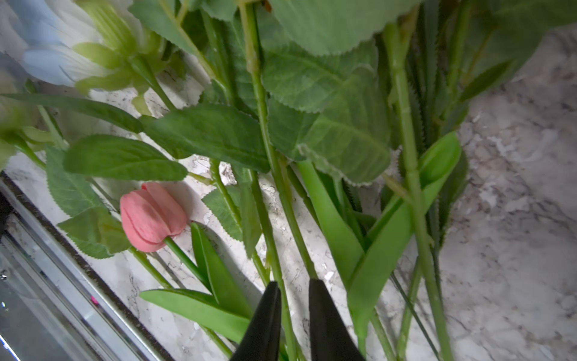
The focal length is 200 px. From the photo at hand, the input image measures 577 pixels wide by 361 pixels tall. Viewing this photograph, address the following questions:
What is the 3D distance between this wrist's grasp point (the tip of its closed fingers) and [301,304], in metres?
0.061

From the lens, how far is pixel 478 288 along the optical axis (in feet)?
0.388

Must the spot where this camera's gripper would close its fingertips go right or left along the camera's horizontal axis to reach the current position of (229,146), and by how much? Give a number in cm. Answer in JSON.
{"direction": "left", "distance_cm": 2.8}

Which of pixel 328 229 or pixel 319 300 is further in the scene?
pixel 328 229

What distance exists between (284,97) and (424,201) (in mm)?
74

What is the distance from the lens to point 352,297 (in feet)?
0.350

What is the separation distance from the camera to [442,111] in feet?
0.316

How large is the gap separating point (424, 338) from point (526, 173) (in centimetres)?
10.7

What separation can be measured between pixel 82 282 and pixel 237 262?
0.170 metres

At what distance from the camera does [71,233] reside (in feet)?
0.432

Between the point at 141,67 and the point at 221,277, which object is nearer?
the point at 141,67

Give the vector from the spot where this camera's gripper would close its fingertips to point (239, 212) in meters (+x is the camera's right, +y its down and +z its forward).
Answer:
(-0.036, -0.029, 0.047)

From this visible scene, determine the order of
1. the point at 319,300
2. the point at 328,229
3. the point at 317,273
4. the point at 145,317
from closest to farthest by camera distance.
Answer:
the point at 319,300 < the point at 328,229 < the point at 317,273 < the point at 145,317

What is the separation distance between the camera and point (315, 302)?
0.269 feet

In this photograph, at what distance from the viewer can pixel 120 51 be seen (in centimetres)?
11.0

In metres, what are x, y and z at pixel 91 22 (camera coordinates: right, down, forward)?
(-0.097, -0.071, 0.098)

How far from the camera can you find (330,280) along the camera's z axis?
13.9 centimetres

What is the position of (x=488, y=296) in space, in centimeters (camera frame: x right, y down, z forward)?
(11.6, 6.4, 11.8)

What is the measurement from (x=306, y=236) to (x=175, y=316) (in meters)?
0.141

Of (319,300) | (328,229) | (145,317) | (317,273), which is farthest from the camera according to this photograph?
(145,317)

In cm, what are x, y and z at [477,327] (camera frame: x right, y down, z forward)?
(11.3, 8.3, 12.1)

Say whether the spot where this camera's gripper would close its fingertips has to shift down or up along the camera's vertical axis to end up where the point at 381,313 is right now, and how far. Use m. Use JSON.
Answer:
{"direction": "down", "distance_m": 0.032}

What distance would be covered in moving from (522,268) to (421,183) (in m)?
0.087

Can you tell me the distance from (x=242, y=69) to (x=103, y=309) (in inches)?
9.96

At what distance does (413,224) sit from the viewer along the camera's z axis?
0.095 meters

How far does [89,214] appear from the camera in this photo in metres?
0.142

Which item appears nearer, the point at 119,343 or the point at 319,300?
the point at 319,300
